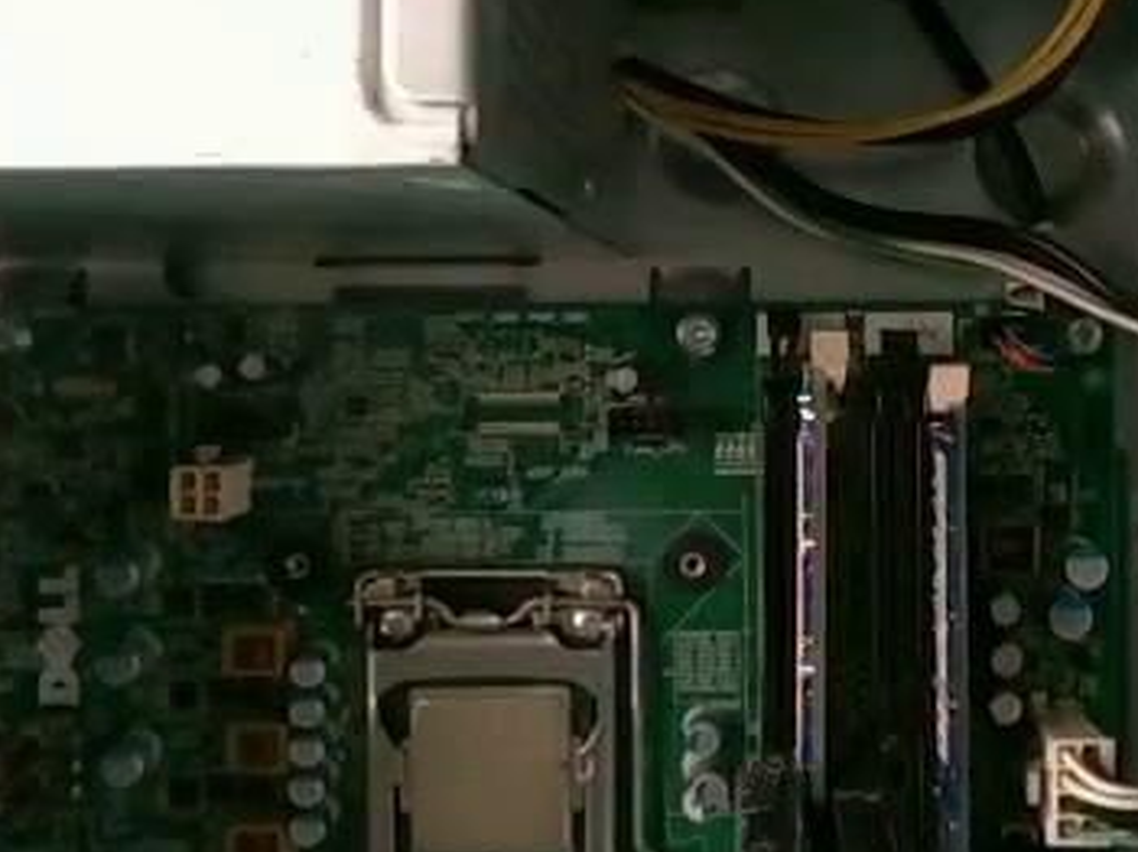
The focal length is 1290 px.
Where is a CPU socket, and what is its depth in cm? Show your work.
Pixel: (492, 668)
Edge pixels: (368, 746), (625, 741)
Apparent size = √((625 - 368)² + (746 - 741)²) = 257 px
Physical size ≈ 4.7 cm
Distance from the camera = focal length · physical size / apparent size = 1290 · 4.7 / 257 = 23.6 cm
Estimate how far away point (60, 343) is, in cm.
24.5
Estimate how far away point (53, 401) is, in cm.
24.4
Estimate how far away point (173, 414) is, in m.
0.24
